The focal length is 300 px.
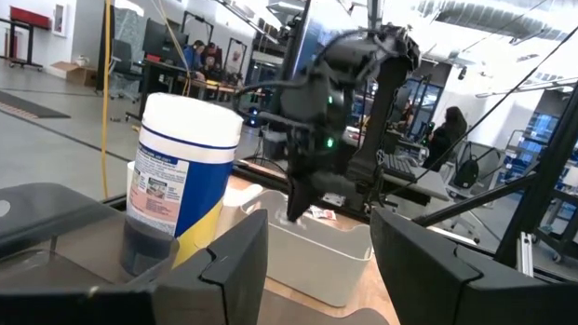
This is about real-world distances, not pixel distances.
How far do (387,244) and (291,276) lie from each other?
0.337m

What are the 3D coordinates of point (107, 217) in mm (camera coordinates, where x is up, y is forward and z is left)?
(-60, 325, 197)

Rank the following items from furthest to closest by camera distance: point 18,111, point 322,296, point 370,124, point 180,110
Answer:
1. point 18,111
2. point 370,124
3. point 322,296
4. point 180,110

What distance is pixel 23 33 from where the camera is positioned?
435.3 centimetres

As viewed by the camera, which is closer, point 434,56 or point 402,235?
point 402,235

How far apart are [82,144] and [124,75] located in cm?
177.8

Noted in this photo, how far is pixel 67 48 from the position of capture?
4.558 m

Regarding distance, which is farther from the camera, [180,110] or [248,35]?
[248,35]

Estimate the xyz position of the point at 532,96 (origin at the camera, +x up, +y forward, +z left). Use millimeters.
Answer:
(956, 4306, -3528)

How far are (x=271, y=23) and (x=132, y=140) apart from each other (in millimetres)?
2875

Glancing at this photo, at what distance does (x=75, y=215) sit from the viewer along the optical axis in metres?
0.333

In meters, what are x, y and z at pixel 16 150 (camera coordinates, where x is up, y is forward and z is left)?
(0.094, 2.342, 2.133)

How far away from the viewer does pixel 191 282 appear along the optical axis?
58 millimetres

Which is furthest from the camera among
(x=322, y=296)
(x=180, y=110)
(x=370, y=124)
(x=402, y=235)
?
(x=370, y=124)

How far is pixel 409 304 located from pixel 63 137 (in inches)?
139.42

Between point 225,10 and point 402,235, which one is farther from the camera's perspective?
point 225,10

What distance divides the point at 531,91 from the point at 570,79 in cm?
44.1

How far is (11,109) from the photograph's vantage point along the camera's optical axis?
10.093ft

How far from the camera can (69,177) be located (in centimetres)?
219.4

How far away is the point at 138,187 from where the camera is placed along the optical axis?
26.6 centimetres

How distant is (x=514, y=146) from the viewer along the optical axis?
435.0 cm

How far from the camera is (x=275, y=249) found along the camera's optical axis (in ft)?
1.311

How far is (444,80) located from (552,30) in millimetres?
1332
